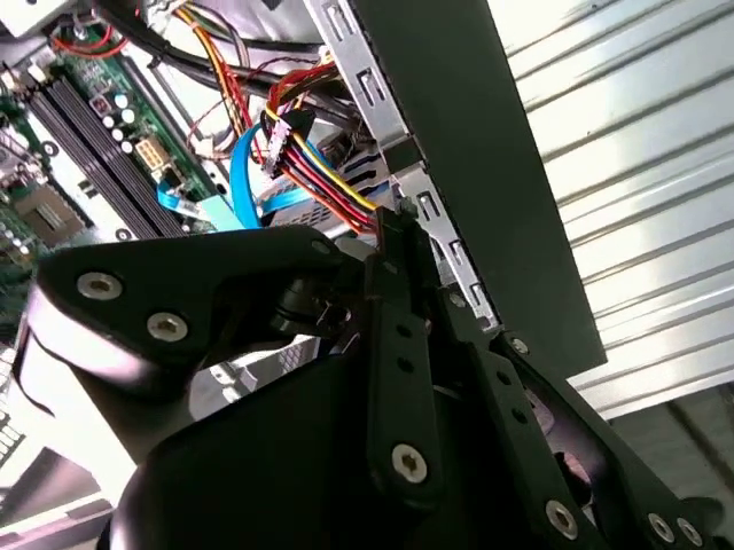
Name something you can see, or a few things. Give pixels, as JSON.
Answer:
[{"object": "blue SATA cable", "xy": [247, 188]}]

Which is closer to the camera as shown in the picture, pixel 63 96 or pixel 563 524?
pixel 563 524

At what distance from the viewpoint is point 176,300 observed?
0.256 ft

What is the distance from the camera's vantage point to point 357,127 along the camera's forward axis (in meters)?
0.25

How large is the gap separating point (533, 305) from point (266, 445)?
14.7 cm

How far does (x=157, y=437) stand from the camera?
6.9 cm

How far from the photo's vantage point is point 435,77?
142 millimetres

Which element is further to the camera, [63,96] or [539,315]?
[63,96]

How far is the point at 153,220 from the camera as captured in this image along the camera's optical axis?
1.093 feet

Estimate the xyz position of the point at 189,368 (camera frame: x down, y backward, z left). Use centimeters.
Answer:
(1.5, -7.2, 2.8)

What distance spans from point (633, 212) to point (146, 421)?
0.38m

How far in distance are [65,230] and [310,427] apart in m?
0.35

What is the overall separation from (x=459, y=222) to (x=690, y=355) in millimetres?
383

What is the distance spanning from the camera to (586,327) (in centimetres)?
19.1

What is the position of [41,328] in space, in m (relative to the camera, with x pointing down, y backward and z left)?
(0.009, -0.069, 0.050)

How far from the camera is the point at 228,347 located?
10.5 centimetres

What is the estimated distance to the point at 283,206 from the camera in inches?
10.52

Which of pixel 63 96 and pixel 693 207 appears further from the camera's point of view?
pixel 693 207
